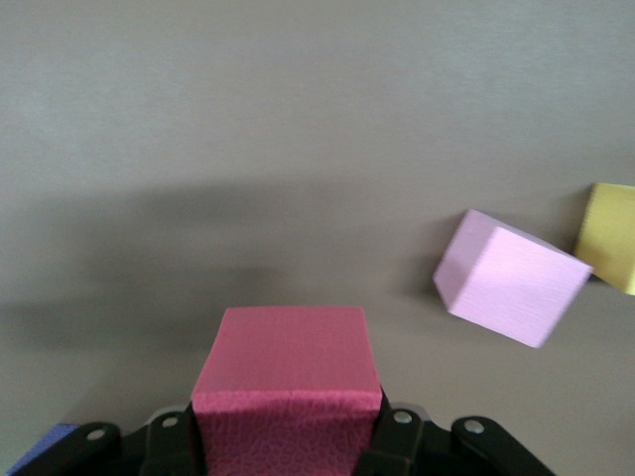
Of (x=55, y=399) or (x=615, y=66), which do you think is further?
(x=55, y=399)

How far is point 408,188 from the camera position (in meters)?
0.279

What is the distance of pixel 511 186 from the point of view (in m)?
0.271

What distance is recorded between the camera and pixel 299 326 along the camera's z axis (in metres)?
0.154

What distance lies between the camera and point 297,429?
11.7 cm

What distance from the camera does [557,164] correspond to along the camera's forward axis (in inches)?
10.37

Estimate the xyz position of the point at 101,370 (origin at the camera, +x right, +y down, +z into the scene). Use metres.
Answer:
(-0.203, 0.122, 0.355)

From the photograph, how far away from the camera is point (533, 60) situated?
9.77 inches

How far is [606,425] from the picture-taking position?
31.4 centimetres

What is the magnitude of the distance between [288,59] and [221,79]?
5.0cm

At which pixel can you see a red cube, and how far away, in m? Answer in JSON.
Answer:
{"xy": [288, 379], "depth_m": 0.120}

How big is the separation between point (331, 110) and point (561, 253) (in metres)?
0.172

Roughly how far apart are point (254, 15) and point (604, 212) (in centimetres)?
26.9

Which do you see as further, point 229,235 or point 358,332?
point 229,235

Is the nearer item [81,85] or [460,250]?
[460,250]

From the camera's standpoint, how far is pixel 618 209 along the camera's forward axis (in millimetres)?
239

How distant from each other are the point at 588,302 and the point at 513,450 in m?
0.246

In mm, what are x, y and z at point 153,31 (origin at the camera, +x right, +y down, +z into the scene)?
(-118, -148, 269)
